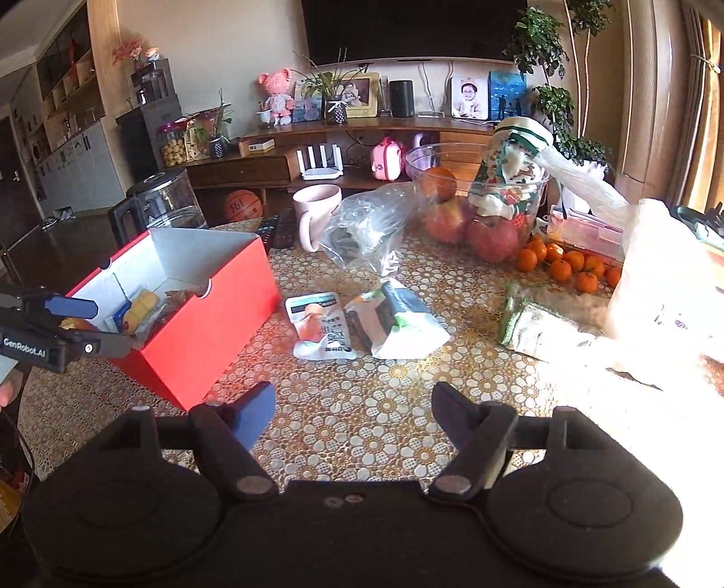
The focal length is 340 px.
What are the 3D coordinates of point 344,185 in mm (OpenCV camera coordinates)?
(-61, -680, 1771)

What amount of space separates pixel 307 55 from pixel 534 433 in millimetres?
2179

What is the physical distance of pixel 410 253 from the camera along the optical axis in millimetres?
537

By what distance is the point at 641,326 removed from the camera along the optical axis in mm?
281

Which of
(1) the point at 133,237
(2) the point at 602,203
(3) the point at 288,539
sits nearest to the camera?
(3) the point at 288,539

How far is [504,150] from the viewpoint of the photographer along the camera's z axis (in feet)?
1.391

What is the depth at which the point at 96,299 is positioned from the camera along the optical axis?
1.415ft

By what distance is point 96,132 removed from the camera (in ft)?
6.775

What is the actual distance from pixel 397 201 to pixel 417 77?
149.3 centimetres

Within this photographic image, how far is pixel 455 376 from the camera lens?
0.347 meters

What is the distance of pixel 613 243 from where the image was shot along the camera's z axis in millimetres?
419

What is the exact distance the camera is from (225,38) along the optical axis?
5.225 feet

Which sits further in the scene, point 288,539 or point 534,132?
point 534,132

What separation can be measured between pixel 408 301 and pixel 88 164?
3.687m

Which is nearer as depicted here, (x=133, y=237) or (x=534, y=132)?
(x=534, y=132)

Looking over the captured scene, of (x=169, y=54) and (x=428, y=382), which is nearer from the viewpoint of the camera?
(x=428, y=382)

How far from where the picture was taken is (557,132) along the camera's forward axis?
1188 millimetres

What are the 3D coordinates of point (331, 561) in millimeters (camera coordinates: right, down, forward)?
(-3, 37, 39)

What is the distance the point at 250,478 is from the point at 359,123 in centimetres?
182.6

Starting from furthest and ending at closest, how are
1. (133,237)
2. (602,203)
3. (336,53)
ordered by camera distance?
(336,53) → (133,237) → (602,203)

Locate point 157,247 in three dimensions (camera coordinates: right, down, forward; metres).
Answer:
(-0.358, -0.111, 0.526)

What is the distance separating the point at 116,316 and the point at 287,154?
159.3 centimetres

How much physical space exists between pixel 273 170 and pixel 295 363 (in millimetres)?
1736
